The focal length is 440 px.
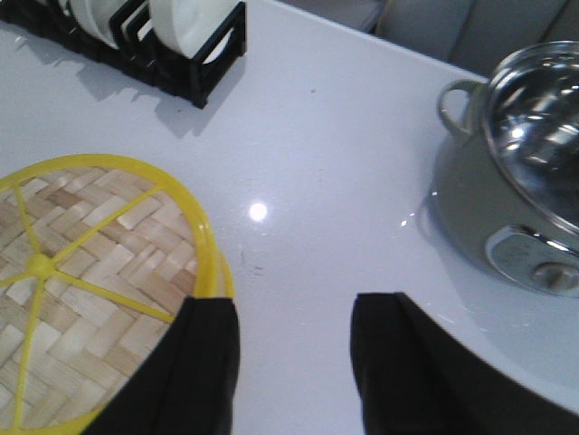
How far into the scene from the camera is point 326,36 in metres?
0.658

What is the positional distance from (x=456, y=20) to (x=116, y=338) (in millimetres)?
681

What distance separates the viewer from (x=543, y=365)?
0.459m

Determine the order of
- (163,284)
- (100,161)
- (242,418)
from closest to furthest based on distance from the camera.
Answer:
(163,284) < (100,161) < (242,418)

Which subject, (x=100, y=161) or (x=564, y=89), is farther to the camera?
(x=564, y=89)

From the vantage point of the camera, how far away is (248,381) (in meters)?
0.430

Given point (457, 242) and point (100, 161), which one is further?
point (457, 242)

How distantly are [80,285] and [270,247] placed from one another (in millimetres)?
233

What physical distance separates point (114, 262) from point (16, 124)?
0.349 meters

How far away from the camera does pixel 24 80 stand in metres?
0.581

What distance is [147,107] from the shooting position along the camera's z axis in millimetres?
575

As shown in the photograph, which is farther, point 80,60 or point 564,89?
point 80,60

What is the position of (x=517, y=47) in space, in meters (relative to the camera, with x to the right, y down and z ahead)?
(0.375, -0.259, 0.731)

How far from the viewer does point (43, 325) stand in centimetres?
28.5

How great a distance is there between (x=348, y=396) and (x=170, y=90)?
0.420 m

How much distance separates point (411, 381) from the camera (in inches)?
3.32

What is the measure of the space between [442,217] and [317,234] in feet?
0.459

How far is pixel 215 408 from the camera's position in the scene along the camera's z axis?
2.97 inches

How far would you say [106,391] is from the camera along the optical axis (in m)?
0.279

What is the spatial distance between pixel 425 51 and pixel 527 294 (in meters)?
0.421

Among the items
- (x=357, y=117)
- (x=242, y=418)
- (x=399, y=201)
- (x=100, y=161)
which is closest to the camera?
(x=100, y=161)

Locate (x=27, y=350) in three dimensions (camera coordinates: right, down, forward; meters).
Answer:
(-0.162, 0.089, 0.281)

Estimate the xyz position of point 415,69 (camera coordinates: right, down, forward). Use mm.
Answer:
(185, -196, 641)
